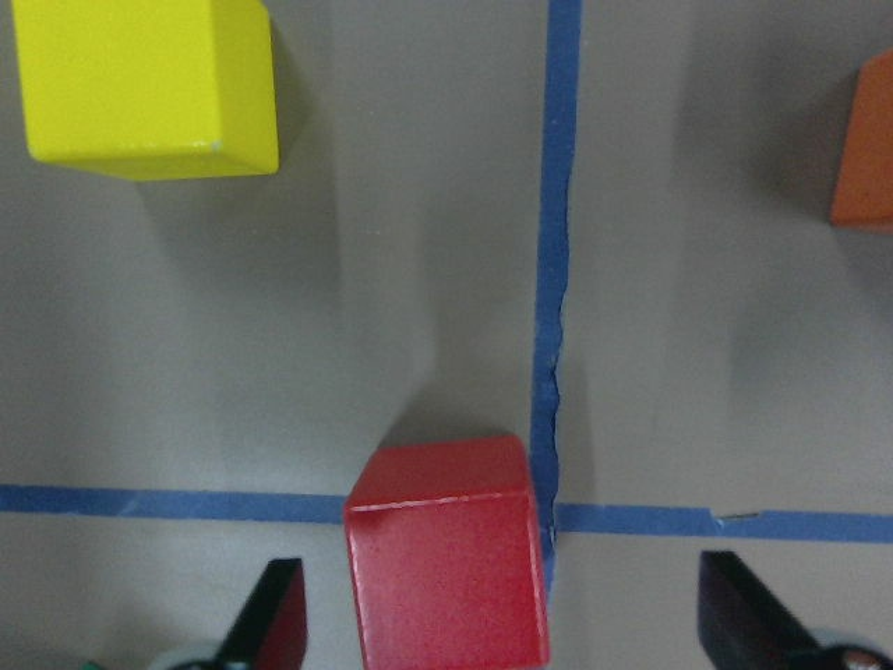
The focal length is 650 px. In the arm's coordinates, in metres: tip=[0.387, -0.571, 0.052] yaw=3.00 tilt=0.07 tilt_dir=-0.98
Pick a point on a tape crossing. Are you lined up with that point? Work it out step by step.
Tape crossing: pixel (560, 521)
Spot straight below the gripper: (496, 560)
Offset right in the picture ≈ 0.022 m
Offset up in the picture ≈ -0.006 m (measured in the arm's xy plane; from this camera angle, the point appears above the landing spot)
Picture right, in the arm's axes = (cos(yaw), sin(yaw)) = (cos(3.00), sin(3.00)) = (-0.990, 0.141)
Picture up, in the arm's axes = (-sin(yaw), cos(yaw)) = (-0.141, -0.990)
Move = offset right × picture right + offset up × picture up = 0.022 × (-0.990, 0.141) + (-0.006) × (-0.141, -0.990) = (-0.021, 0.009) m
Target = tip + move = (0.387, -0.571) + (-0.021, 0.009) = (0.366, -0.562) m
Distance to move = √((-0.021)² + 0.009²) = 0.023 m
Lined up (within 0.02 m)? 0.023 ≥ 0.02, so no
